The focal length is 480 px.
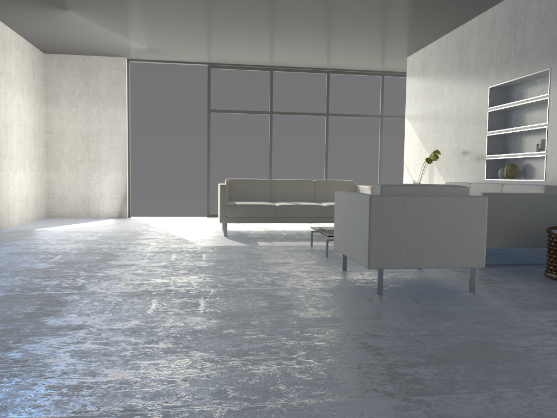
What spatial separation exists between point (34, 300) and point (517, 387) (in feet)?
7.78

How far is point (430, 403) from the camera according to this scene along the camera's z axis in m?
1.50

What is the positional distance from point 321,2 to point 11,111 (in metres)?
4.07

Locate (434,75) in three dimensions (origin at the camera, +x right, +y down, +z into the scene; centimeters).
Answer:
(206, -175, 636)

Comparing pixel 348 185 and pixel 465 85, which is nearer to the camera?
pixel 465 85

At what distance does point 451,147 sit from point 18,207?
5.60 metres

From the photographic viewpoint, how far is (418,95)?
6.87 metres

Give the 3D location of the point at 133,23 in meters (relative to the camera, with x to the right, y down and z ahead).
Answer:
(-1.74, -2.22, 5.77)

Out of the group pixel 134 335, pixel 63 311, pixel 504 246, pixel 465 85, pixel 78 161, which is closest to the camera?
pixel 134 335

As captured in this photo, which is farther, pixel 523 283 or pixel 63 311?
pixel 523 283

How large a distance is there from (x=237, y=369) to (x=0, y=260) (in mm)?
2934

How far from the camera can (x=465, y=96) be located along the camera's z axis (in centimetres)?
560

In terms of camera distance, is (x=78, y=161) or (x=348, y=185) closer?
(x=348, y=185)

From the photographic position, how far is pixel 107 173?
7.56 metres

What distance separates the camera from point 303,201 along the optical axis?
20.4 ft

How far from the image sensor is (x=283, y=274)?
11.3 ft

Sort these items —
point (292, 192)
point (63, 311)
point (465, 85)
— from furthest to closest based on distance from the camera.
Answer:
point (292, 192) > point (465, 85) > point (63, 311)

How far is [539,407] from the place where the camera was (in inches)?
58.5

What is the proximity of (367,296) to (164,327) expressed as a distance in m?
1.22

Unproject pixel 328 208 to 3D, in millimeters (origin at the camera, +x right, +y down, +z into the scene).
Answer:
(590, -3, 5657)

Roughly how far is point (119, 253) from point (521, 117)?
13.6 feet

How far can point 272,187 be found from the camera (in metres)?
6.15

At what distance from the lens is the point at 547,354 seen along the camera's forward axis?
1.93 metres
